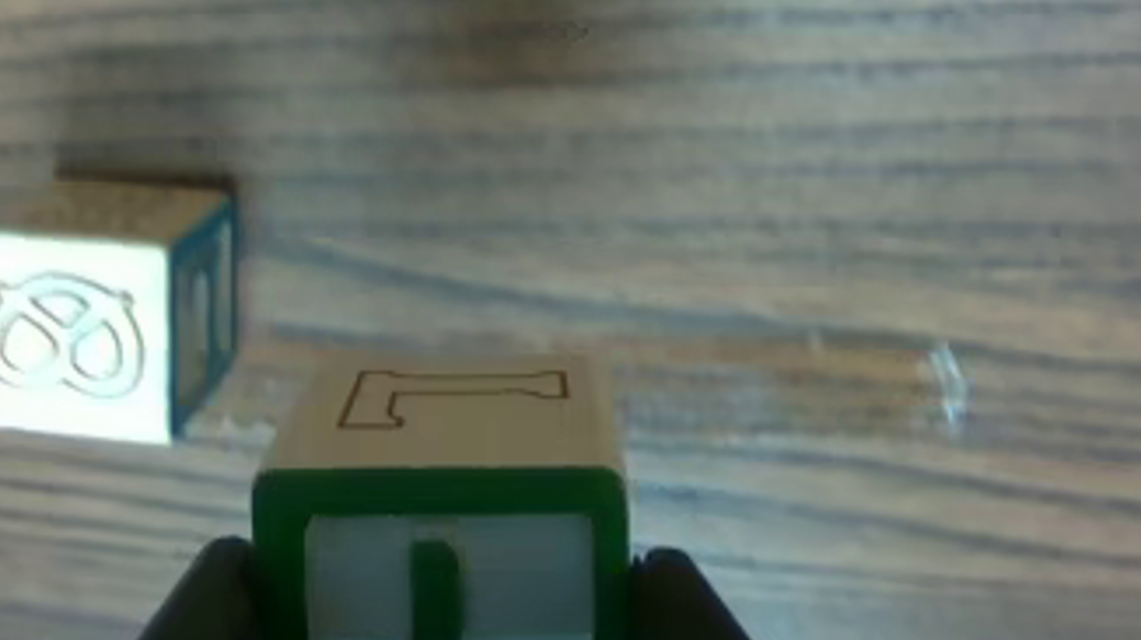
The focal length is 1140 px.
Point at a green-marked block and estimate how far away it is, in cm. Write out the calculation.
Location: (442, 547)
Opposite edges: (264, 585), (624, 585)
Span in the image = 624 - 264 = 360 px
Real span ~ 2.6 cm
Distance from the camera = focal length * real span / span in the image = 1140 * 2.6 / 360 = 8.2 cm
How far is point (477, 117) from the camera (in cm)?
17.2
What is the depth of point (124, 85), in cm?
17.6
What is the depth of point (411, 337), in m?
0.182
